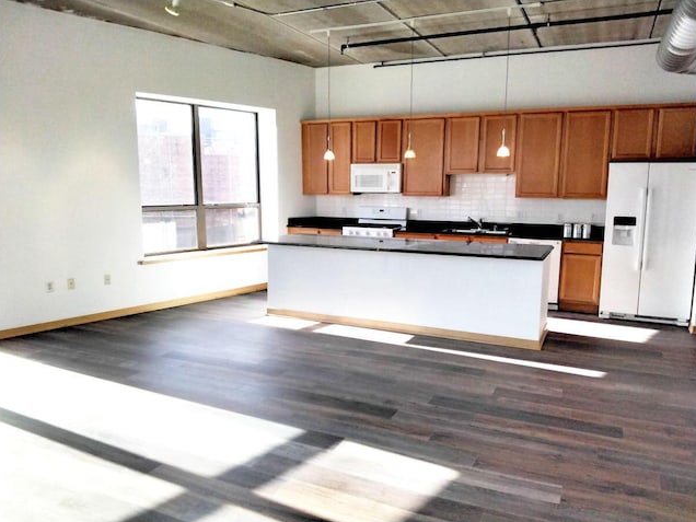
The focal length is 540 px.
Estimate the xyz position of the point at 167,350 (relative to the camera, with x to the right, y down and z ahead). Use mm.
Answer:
(-1624, 810, 4855)

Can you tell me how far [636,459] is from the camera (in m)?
2.97

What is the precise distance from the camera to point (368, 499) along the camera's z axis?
8.54ft

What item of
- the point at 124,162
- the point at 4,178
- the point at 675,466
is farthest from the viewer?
the point at 124,162

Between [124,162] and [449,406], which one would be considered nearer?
[449,406]

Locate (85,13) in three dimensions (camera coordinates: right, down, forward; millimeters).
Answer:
(-2598, -2451, 5338)

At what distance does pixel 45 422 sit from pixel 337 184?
210 inches

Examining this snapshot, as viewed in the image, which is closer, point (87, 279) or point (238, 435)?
point (238, 435)

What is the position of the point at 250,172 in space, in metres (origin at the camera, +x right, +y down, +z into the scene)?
(-1.42, -1.29, 7.81)

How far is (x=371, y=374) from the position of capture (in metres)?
4.27

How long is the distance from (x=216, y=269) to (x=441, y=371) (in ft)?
12.4

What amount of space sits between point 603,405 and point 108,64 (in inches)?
222

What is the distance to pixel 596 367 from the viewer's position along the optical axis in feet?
14.7

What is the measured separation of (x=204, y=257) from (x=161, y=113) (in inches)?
72.5

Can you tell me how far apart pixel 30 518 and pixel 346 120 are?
6.35m

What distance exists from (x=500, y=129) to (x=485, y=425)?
14.6 ft

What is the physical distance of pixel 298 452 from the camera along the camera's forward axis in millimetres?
3036

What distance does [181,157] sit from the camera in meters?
6.85

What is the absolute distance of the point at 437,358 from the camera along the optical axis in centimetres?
467

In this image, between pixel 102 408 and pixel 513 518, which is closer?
pixel 513 518

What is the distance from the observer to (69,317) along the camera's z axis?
5656mm

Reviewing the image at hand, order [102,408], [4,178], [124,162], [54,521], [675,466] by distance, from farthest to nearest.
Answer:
[124,162]
[4,178]
[102,408]
[675,466]
[54,521]

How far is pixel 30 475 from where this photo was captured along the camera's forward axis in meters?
2.79
